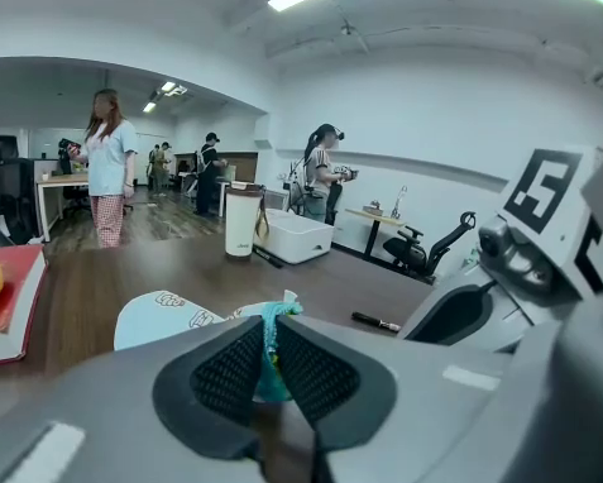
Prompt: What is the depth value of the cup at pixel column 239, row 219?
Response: 0.417 m

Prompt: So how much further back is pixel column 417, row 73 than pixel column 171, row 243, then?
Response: 1.344 m

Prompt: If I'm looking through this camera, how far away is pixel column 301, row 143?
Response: 2.930 m

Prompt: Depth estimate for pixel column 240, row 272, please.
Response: 0.403 m

